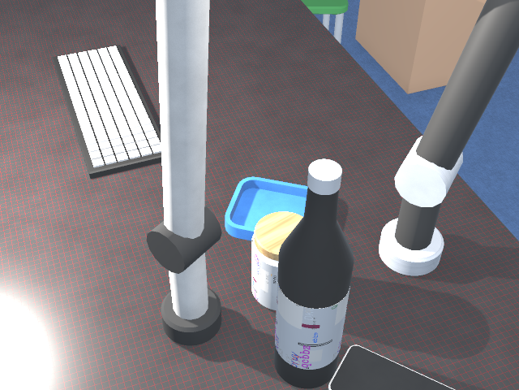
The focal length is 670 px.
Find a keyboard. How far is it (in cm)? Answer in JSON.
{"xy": [108, 111], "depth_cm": 114.0}
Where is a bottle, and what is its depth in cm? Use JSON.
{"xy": [313, 285], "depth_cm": 65.2}
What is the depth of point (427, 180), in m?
0.794
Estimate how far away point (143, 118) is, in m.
1.129
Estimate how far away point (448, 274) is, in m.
0.907
